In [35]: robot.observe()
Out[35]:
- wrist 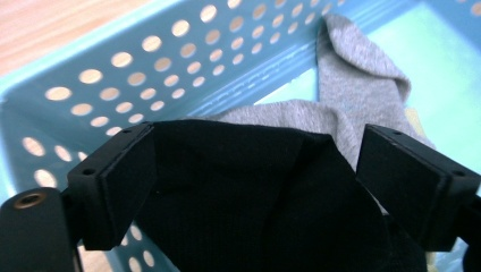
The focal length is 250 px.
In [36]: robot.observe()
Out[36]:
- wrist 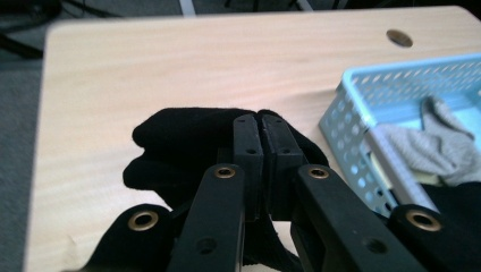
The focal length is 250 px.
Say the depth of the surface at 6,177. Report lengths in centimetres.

79.5 cm.

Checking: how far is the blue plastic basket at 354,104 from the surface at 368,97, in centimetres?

9.0 cm.

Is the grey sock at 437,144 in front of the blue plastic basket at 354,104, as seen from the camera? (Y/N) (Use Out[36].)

N.

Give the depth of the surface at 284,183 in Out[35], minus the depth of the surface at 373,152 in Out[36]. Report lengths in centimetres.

-7.1 cm.

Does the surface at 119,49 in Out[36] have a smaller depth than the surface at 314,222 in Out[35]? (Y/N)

N.

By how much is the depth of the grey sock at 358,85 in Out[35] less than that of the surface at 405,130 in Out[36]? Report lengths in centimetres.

14.7 cm.

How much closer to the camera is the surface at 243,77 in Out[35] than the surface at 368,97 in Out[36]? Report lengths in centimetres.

11.5 cm.

